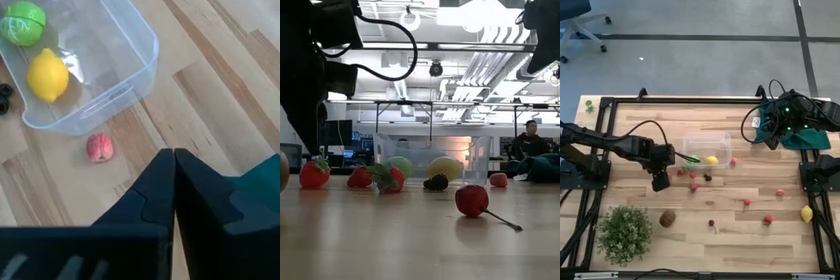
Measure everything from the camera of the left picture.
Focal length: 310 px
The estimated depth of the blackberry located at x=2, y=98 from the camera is 14.3 inches.
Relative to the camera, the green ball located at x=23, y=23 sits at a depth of 14.3 inches.
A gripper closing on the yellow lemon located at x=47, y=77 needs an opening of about 1.8 inches.
